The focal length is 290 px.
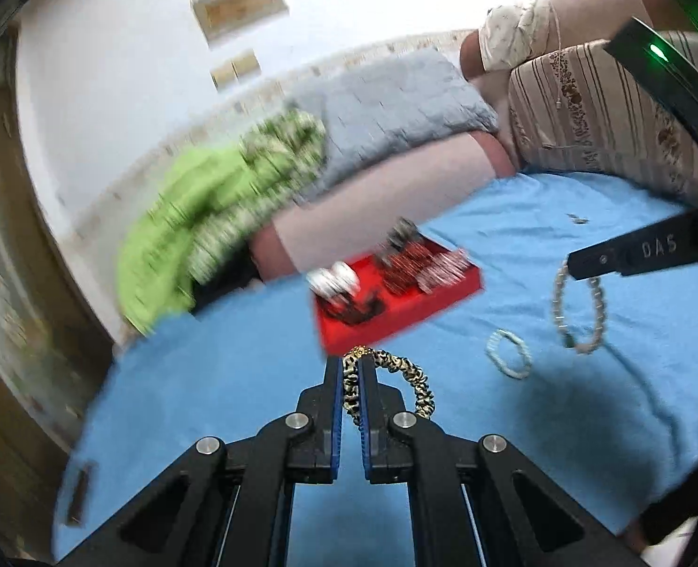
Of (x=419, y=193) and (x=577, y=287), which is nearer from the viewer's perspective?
(x=577, y=287)

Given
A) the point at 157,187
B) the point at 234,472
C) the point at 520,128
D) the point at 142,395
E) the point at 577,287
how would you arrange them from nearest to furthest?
the point at 234,472, the point at 577,287, the point at 142,395, the point at 520,128, the point at 157,187

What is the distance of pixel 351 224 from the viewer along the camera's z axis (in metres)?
0.72

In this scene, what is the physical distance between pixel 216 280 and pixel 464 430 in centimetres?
73.6

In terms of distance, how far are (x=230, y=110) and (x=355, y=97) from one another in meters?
0.44

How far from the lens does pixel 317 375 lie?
0.36m

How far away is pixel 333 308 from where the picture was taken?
0.48 meters

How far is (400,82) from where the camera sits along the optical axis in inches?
27.95

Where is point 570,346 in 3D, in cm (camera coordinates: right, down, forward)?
(17.9, 5.0, 17.9)

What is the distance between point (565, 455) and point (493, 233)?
0.42 meters

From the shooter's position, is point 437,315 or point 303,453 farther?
point 437,315

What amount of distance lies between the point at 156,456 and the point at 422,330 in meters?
0.42

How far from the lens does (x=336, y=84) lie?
0.72 meters

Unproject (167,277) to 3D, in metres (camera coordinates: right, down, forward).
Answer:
(-0.509, -0.020, 0.696)

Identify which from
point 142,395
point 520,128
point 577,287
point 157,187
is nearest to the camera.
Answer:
point 577,287

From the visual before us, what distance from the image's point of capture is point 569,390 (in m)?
0.18

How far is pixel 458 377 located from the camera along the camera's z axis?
26.6 centimetres

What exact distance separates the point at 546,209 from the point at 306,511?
2.039 feet

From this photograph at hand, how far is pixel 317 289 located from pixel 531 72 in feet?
2.52

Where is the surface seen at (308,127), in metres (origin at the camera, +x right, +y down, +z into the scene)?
(-0.104, -0.400, 0.659)

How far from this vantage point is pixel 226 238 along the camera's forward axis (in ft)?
2.33

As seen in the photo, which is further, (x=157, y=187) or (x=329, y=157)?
(x=157, y=187)

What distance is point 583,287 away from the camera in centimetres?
27.3
